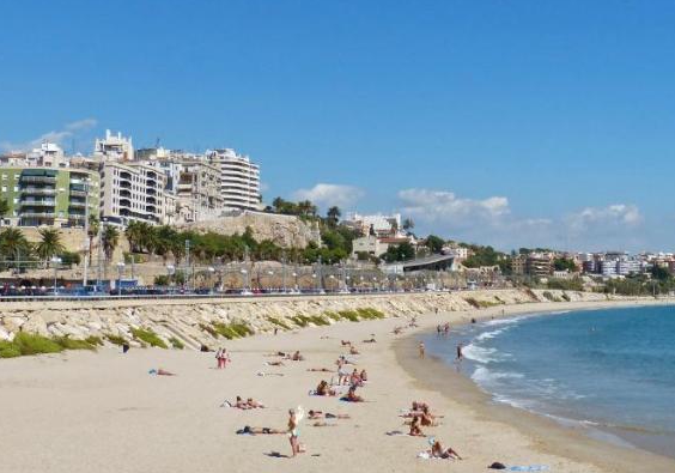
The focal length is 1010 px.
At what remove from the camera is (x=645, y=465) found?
2148 cm

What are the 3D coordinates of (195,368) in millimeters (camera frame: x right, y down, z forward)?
(-5604, 5328, 42127)

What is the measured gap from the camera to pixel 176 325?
191ft

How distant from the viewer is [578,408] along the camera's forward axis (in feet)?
106

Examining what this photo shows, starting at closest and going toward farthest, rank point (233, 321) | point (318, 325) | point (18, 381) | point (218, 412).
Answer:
point (218, 412), point (18, 381), point (233, 321), point (318, 325)

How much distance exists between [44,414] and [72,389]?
20.2 feet

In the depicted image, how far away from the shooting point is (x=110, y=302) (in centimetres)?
6250

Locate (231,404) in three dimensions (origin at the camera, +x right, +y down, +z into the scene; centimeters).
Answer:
(-302, 492, 3047)

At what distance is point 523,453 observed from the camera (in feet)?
73.7

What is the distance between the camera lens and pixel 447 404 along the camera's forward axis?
107ft

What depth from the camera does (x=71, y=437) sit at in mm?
23037

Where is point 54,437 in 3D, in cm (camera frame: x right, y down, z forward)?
(-601, 433, 2292)

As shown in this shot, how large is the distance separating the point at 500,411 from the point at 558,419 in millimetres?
2212

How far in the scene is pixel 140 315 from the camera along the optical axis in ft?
190

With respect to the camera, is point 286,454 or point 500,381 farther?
point 500,381

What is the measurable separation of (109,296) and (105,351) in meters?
25.3

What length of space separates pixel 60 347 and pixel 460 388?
57.6ft

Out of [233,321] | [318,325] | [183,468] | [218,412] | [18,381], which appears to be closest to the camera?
[183,468]

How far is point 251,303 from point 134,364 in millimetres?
37112

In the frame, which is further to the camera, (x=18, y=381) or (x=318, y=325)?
(x=318, y=325)

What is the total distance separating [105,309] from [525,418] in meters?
33.4

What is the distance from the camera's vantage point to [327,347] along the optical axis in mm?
58877

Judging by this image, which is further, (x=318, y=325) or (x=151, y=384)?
(x=318, y=325)
